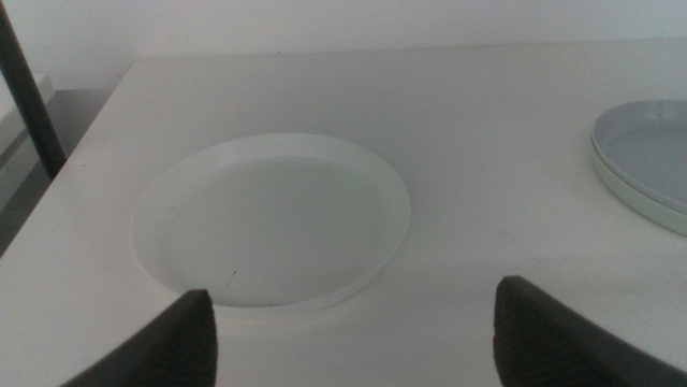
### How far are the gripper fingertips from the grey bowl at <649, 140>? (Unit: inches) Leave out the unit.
16

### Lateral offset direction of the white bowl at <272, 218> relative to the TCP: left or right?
left

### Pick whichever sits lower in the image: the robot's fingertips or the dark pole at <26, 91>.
the robot's fingertips

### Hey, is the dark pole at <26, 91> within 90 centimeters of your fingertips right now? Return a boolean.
true

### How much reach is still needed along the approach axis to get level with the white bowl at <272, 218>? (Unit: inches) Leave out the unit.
9

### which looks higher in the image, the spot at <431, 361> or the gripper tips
the gripper tips

